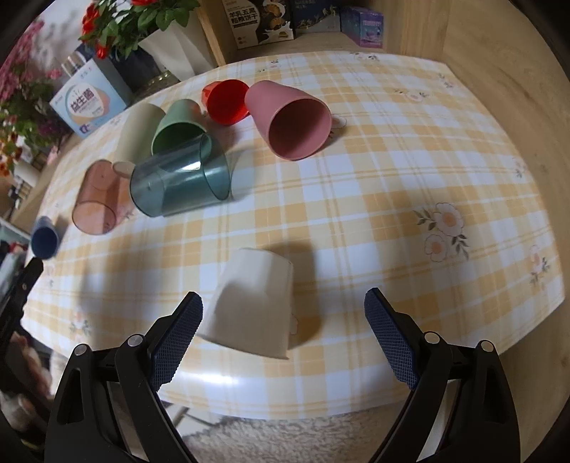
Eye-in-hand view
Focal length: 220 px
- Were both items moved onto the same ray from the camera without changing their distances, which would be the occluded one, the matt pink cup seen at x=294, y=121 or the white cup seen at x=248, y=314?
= the matt pink cup
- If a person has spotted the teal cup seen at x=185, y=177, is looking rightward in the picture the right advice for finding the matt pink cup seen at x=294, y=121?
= yes
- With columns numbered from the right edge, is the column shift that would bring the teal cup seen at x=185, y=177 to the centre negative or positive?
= negative
